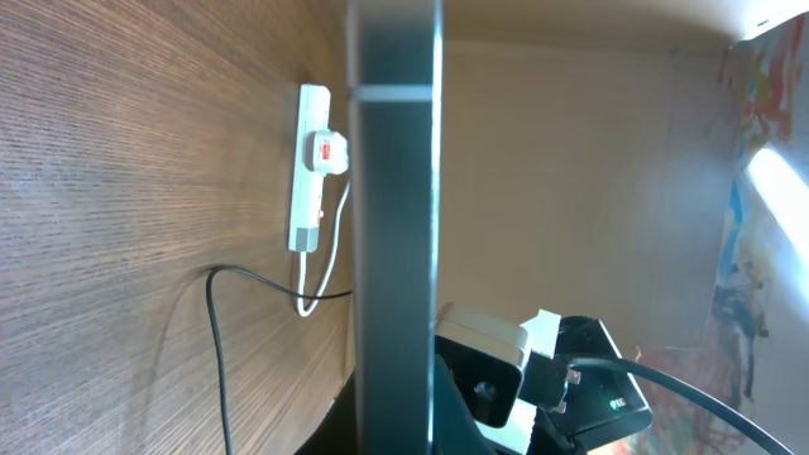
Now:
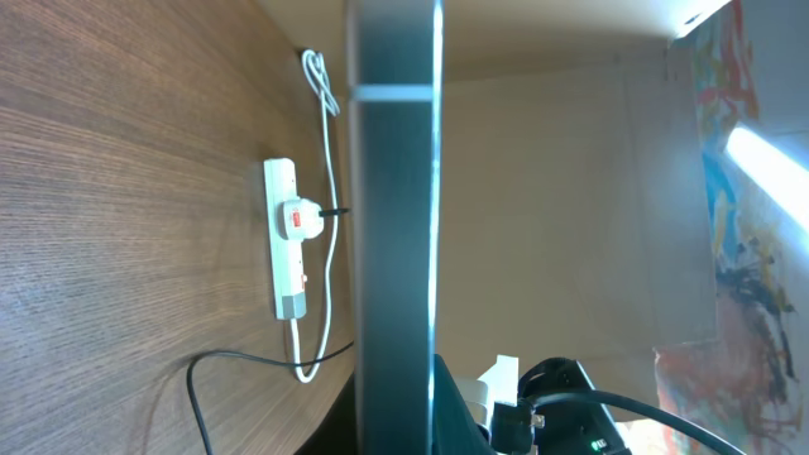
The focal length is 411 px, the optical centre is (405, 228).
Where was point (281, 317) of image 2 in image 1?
[292, 248]
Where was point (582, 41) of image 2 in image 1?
[644, 23]
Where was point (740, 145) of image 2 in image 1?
[762, 168]
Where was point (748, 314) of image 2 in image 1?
[724, 331]
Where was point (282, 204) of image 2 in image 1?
[313, 133]
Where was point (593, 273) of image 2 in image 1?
[597, 264]
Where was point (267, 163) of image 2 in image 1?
[304, 88]
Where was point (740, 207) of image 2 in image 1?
[744, 229]
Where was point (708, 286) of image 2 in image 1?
[706, 297]
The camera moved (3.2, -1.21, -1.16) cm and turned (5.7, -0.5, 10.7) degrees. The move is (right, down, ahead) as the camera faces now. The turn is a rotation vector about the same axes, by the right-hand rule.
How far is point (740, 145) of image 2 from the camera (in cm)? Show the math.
Same point in image 1: (762, 168)
Lens distortion: small
With the camera's turn undone = (762, 168) rotated by (-5.7, 0.5, -10.7) degrees = (749, 144)
Disparity in x = 749 - 740 = 9 px, too small to triangulate
Depth ~ 203.2 cm
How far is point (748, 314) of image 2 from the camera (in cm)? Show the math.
Same point in image 1: (724, 331)
Lens distortion: small
With the camera's turn undone = (724, 331) rotated by (-5.7, 0.5, -10.7) degrees = (755, 312)
Disparity in x = 755 - 748 = 7 px, too small to triangulate
Depth ~ 234.3 cm
